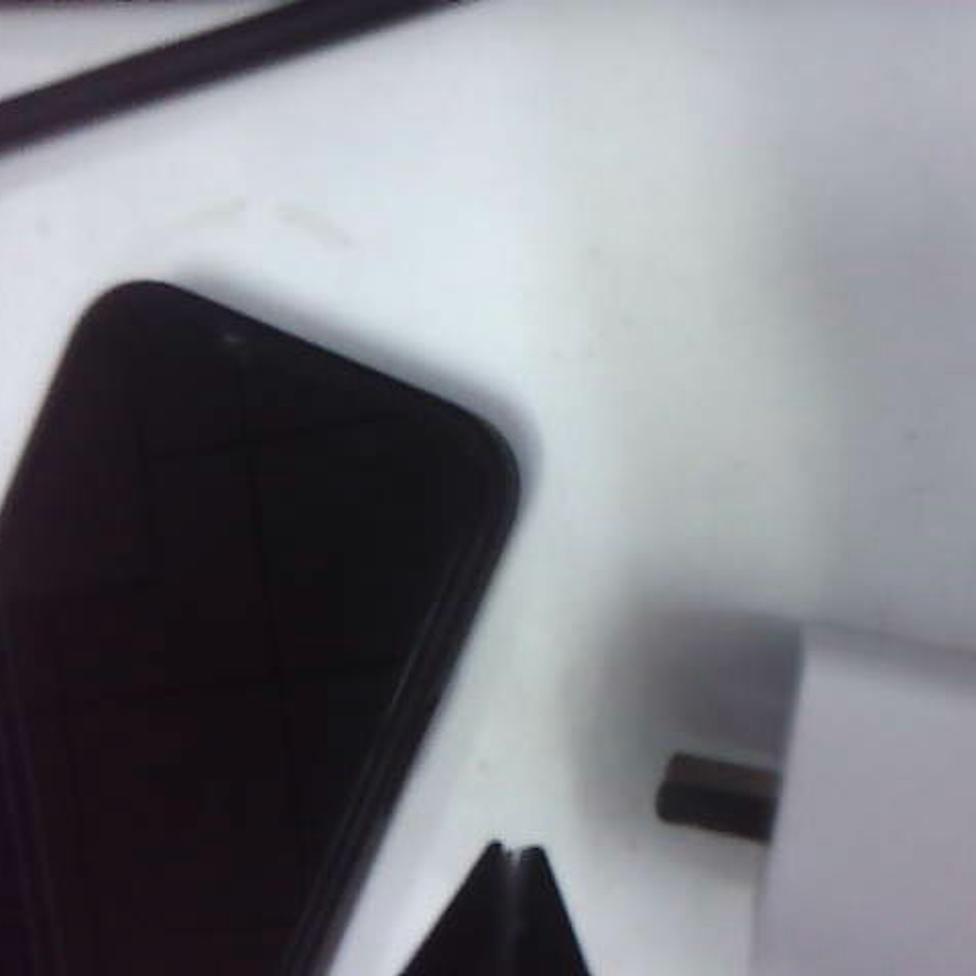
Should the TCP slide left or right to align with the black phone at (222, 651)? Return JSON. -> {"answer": "left"}
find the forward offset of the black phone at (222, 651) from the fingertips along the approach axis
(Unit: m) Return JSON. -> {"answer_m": 0.056}
